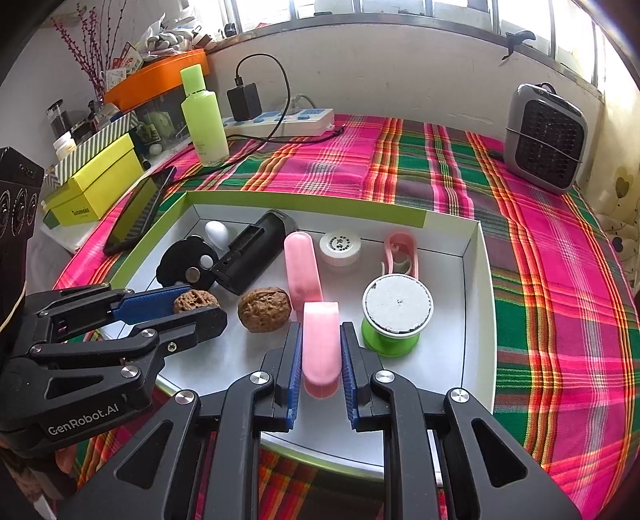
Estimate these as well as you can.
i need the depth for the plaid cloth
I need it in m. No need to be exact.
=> 0.26 metres
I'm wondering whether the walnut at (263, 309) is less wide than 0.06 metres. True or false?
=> true
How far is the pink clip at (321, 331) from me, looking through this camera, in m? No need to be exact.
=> 0.11 metres
